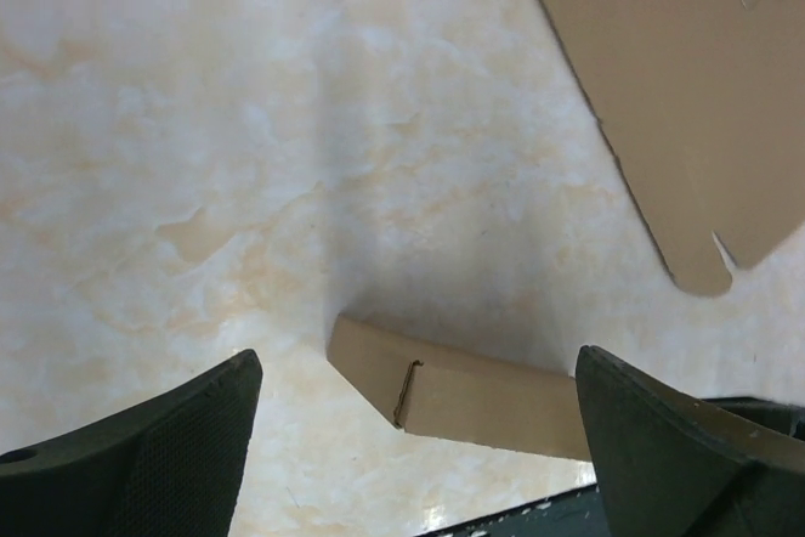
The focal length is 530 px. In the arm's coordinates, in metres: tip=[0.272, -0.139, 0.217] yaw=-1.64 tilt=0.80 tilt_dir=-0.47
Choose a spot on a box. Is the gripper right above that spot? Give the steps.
Box: at (446, 394)
Going straight down, the gripper lands at: (301, 279)
Gap right in the picture: about 0.042 m
Gap up in the picture: about -0.039 m
Picture right, in the arm's axes = (cos(yaw), sin(yaw)) = (cos(-1.64), sin(-1.64)) = (-0.069, -0.998)
Picture up, in the arm's axes = (-sin(yaw), cos(yaw)) = (0.998, -0.069)
Move = gap right * picture right + gap up * picture up = 0.042 * (-0.069, -0.998) + (-0.039) * (0.998, -0.069) = (-0.042, -0.039) m
Goal = tip + move = (0.272, -0.139) + (-0.042, -0.039) = (0.230, -0.178) m
Distance to move = sqrt((-0.042)^2 + (-0.039)^2) = 0.057 m
Lined up (within 0.02 m)? 0.057 >= 0.02, so no
